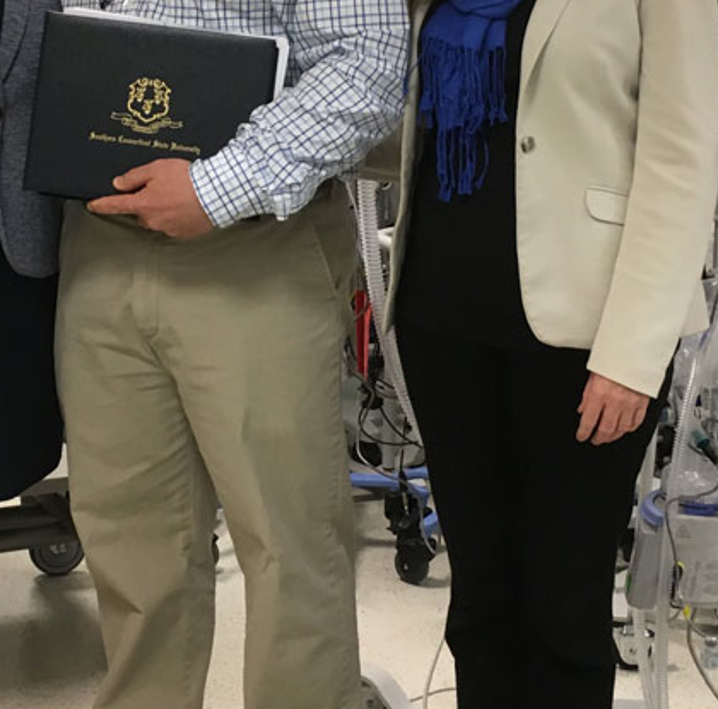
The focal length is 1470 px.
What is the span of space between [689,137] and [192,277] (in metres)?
0.59

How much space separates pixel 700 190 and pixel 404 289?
380mm

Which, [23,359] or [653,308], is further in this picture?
[23,359]

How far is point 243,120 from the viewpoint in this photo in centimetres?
166

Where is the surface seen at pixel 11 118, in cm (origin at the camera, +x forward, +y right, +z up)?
(178, -43, 29)

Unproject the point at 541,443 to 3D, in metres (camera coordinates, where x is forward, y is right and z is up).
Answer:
(1.71, 0.21, -0.10)

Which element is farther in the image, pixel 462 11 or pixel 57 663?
pixel 57 663

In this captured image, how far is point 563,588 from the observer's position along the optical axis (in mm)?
1730

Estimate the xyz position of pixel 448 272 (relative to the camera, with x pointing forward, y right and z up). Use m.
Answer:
(1.72, 0.10, 0.10)

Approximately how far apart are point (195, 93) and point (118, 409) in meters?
0.43

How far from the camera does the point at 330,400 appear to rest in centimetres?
184

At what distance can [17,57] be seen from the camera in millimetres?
1787

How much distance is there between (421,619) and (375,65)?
5.52ft

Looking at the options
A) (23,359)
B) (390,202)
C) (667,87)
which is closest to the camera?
(667,87)

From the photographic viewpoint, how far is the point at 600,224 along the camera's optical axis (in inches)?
64.5

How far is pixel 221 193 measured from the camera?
5.33ft

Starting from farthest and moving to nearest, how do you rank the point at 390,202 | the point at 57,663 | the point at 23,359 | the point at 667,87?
1. the point at 390,202
2. the point at 57,663
3. the point at 23,359
4. the point at 667,87

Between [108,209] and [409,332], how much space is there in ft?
1.29

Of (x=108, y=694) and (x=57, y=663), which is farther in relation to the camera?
(x=57, y=663)

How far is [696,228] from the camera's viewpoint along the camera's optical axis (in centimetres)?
161

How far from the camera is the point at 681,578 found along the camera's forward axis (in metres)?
2.44

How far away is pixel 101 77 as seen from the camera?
1661 mm

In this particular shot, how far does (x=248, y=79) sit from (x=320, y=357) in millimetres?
365
